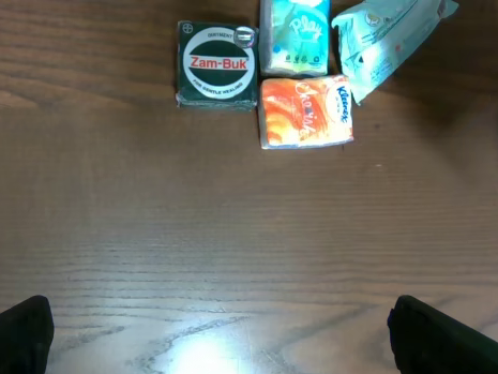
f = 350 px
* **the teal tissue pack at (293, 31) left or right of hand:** Right
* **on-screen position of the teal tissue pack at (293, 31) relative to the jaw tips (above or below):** Above
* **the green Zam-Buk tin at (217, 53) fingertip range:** 22.5 cm
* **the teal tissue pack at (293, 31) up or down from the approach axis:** Up
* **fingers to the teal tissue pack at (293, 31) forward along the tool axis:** 22.5 cm
